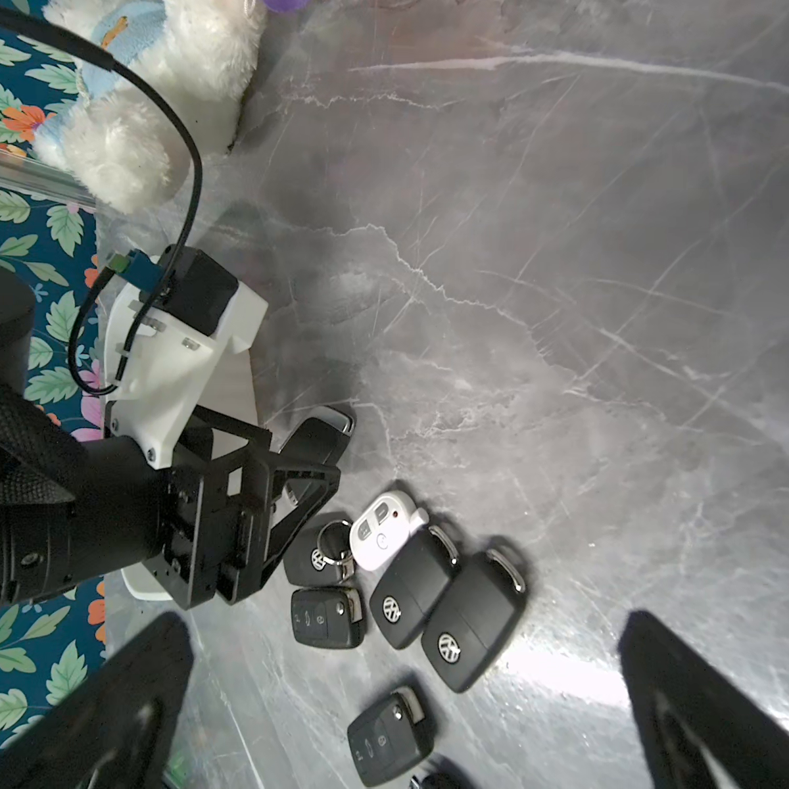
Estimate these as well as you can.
For someone standing behind the camera and looking the same way, is the white plush bear to their right or left?
left
If the image is read out row by row starting from the top, is the black key fob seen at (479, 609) reached before the black flip key seen at (392, 741)?
yes
If the white plush bear were pushed straight toward the black key fob, which way would it move from the camera's view, right or left?
right
